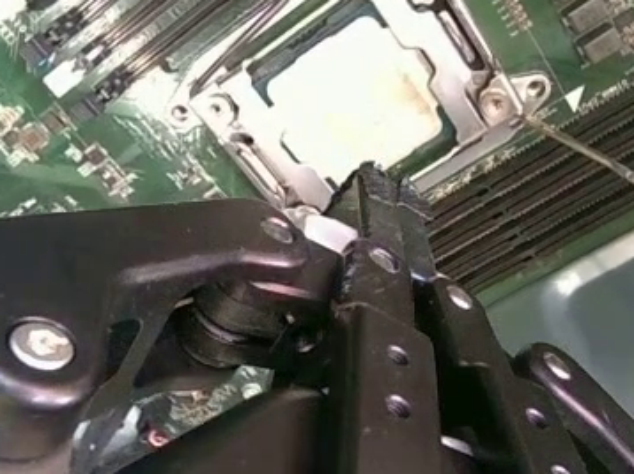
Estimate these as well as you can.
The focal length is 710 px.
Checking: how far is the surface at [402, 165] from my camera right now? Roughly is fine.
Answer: About 22 cm.
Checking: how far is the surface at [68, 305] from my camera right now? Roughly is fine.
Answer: About 8 cm.
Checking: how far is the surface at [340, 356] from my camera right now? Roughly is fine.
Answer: About 9 cm.
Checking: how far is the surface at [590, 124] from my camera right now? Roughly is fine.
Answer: About 22 cm.
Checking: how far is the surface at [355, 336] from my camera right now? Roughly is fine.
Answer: About 9 cm.
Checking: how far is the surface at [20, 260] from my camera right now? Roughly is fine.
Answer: About 8 cm.
